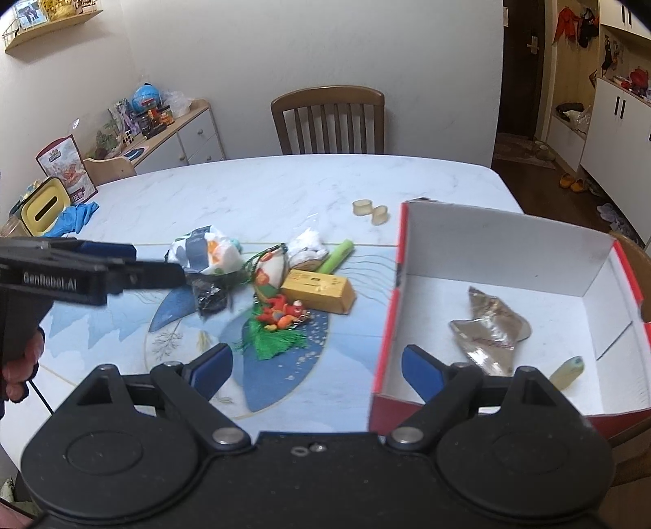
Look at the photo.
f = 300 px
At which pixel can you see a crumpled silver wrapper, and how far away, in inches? 488,330, 10.0 inches
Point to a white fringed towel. This photo doesn't show any white fringed towel.
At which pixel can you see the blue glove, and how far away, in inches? 75,217, 23.5 inches
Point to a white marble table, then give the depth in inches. 260,191, 21.9 inches
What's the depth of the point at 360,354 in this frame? about 12.1 inches
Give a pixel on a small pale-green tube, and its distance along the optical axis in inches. 567,372, 8.8 inches
